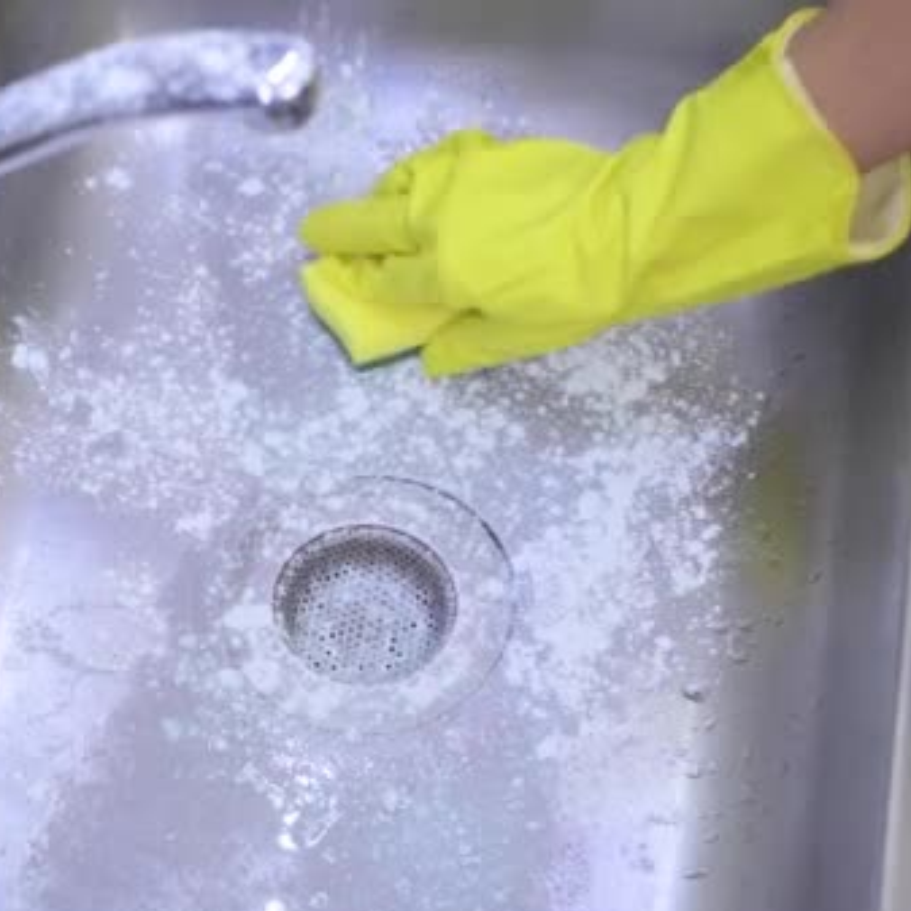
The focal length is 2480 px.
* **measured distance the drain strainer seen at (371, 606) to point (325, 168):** 0.213 meters
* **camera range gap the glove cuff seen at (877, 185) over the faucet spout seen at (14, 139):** 0.224 meters
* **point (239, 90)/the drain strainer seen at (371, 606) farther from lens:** The drain strainer seen at (371, 606)
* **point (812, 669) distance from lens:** 0.987 meters
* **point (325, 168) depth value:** 1.138 meters
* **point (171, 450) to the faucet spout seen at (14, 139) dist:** 0.347 meters
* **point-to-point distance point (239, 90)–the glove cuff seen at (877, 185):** 0.353 meters
